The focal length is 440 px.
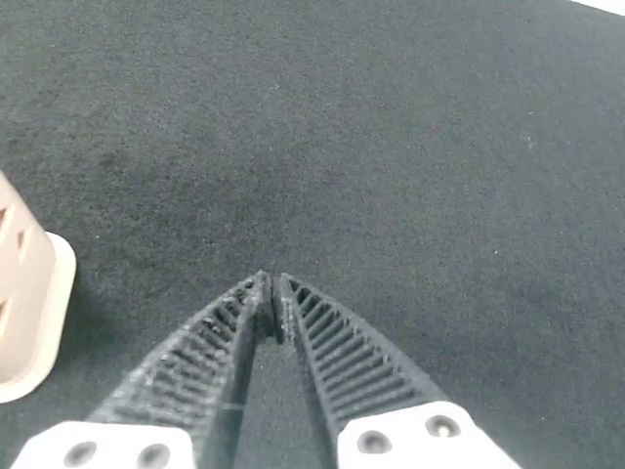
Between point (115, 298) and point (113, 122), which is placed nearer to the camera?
point (115, 298)

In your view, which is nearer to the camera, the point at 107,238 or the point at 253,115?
the point at 107,238

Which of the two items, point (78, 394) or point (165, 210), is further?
point (165, 210)

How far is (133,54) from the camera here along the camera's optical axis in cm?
26.1

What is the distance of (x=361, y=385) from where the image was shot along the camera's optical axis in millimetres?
89

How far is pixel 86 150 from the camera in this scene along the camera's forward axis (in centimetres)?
22.9

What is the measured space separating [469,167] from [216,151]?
14.4cm

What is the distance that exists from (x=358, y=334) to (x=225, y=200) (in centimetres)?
14.2

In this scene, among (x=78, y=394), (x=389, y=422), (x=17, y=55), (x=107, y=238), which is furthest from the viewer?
(x=17, y=55)

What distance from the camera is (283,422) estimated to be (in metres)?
0.185

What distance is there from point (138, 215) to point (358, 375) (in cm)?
16.0

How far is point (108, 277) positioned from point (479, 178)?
0.664 ft

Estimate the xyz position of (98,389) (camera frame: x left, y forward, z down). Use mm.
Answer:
(85, 181, 65)

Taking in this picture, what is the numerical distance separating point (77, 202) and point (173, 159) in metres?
0.050

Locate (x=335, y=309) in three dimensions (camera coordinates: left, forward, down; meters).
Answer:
(-0.007, 0.111, 0.020)

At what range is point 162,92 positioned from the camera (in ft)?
0.825

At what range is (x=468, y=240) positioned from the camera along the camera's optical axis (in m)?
0.236

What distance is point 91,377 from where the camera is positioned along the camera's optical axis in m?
0.183

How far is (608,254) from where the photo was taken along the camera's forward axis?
9.64 inches

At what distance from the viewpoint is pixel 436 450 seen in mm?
73

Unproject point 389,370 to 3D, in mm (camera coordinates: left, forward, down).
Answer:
(-17, 92, 30)

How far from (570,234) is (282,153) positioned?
0.544ft

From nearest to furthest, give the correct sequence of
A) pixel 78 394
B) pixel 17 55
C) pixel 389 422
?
pixel 389 422
pixel 78 394
pixel 17 55
